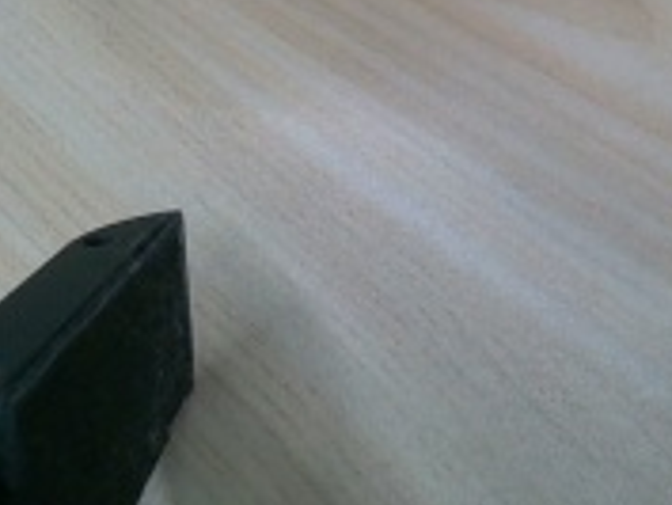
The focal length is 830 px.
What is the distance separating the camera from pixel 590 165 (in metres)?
0.113

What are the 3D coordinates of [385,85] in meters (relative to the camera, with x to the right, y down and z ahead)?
(0.008, -0.025, 0.123)

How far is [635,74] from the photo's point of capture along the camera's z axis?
118 mm

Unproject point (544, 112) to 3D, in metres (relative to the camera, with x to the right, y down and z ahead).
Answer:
(0.031, -0.021, 0.118)

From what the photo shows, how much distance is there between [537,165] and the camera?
0.114 metres

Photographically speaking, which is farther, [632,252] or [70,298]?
[632,252]

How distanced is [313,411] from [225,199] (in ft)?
0.108

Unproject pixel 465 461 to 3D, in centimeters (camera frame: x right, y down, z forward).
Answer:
(1.6, 2.5, 9.9)

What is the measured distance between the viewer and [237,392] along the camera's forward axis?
0.106 m

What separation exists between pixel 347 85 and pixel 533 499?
6.4 centimetres

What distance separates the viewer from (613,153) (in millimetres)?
113

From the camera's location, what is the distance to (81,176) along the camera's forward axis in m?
0.122

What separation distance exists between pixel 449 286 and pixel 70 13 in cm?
7.7

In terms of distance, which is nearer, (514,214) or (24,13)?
(514,214)

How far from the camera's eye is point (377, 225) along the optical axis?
0.371 feet

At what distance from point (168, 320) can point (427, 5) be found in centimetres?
6.9

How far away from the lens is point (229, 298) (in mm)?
111

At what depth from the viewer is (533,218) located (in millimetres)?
111

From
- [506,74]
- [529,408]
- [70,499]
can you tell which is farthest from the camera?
[506,74]

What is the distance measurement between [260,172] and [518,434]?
5.1 cm

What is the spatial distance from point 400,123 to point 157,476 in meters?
0.057

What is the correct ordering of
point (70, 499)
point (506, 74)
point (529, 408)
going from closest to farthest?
point (70, 499)
point (529, 408)
point (506, 74)

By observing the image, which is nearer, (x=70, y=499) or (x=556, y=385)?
(x=70, y=499)
